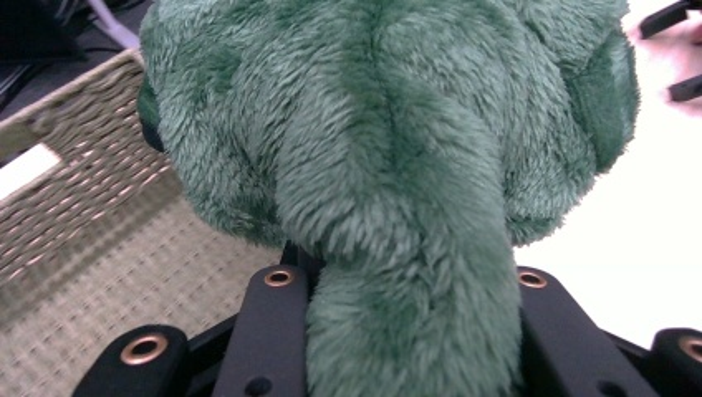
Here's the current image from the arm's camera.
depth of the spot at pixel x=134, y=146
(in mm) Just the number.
292
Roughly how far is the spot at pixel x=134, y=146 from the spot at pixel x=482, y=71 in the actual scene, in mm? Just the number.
295
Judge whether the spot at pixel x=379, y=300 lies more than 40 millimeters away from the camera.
Yep.
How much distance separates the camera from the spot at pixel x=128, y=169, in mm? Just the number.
300
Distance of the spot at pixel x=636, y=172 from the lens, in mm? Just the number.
324
